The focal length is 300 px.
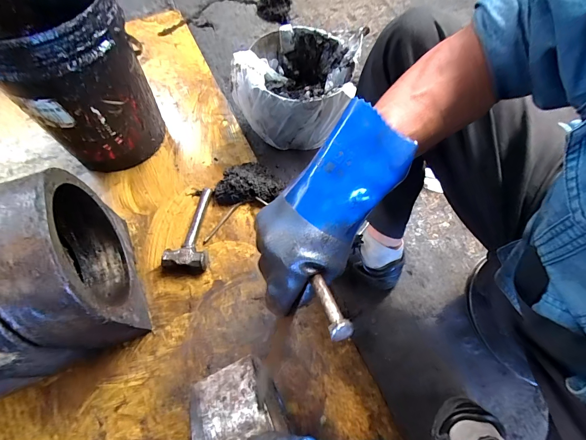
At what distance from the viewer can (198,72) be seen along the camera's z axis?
3.327 feet

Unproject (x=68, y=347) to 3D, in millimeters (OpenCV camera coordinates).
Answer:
(-388, 220, 520)

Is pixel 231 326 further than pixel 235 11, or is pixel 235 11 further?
pixel 235 11

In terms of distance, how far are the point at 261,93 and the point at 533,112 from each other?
1.807 ft

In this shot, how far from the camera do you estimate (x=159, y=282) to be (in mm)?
702

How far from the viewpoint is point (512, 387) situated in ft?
2.06

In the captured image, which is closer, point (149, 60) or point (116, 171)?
point (116, 171)

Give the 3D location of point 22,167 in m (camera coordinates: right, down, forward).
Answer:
(-0.747, -0.145, 0.830)

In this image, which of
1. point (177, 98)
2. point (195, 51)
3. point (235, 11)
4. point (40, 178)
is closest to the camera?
point (40, 178)

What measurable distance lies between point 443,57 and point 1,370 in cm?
72.6

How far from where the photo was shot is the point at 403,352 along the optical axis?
25.67 inches

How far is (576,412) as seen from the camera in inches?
13.02

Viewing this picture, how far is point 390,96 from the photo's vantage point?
30.8 cm

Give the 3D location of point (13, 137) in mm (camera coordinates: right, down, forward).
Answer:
(-801, -237, 862)

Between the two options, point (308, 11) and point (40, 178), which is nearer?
point (40, 178)

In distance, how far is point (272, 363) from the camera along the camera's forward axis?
629mm

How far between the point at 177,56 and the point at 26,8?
0.42m

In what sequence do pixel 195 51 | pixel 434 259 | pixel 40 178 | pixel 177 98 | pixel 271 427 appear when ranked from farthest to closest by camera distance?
pixel 195 51, pixel 177 98, pixel 434 259, pixel 40 178, pixel 271 427

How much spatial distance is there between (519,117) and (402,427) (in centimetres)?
56.8

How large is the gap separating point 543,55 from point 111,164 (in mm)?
897

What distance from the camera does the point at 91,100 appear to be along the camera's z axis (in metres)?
0.63

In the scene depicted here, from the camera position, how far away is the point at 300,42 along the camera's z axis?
86.4 cm

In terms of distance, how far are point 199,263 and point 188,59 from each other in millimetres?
763
